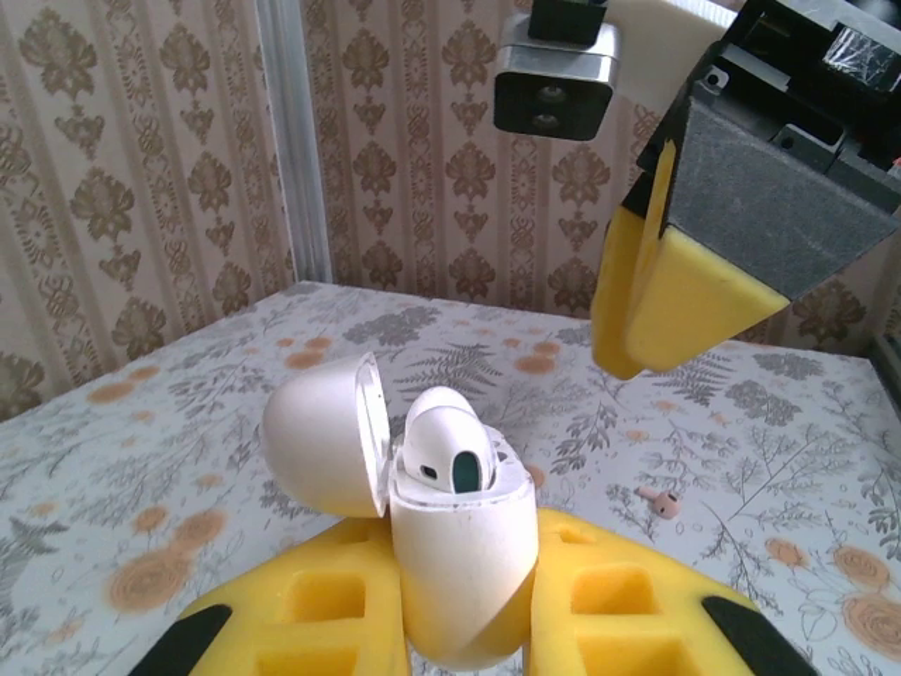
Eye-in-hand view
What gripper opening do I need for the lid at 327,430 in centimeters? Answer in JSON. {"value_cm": 1.7}
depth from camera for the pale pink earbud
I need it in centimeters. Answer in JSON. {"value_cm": 34.8}
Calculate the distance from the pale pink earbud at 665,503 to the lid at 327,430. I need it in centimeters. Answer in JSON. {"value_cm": 33.1}
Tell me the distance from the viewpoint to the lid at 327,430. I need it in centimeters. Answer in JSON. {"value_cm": 6.9}
